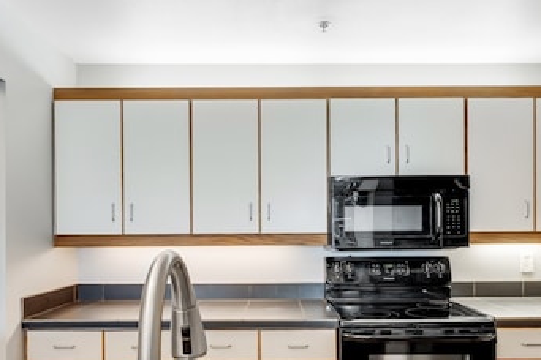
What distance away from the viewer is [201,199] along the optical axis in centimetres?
310

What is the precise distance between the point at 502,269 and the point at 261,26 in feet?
7.16

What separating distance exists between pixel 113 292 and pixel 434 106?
2.36 meters

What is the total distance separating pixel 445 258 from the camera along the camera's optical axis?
3.31 meters

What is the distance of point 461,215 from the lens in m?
3.00

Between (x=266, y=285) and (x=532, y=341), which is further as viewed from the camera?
(x=266, y=285)

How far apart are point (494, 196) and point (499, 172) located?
0.47 feet

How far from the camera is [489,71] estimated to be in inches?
138

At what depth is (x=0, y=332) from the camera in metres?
2.54

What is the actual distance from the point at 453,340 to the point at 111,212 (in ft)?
6.79

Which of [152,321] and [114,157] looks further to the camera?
[114,157]

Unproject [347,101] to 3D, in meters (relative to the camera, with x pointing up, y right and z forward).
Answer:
(0.46, 0.46, 3.15)

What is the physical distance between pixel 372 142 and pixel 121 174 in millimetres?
1523

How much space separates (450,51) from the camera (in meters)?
3.25

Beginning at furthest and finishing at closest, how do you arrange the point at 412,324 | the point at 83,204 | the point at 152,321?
1. the point at 83,204
2. the point at 412,324
3. the point at 152,321

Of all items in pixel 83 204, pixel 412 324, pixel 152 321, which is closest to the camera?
pixel 152 321

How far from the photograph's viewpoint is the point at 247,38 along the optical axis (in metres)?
3.01

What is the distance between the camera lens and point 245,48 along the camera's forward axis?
3.16m

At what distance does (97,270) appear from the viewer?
3.41 metres

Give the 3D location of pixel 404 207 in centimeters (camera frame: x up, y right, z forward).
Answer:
(-17, 78, 302)

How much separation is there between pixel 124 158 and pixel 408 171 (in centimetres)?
171

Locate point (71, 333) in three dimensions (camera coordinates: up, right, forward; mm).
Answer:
(-831, -1065, 2720)

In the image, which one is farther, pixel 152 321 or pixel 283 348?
pixel 283 348
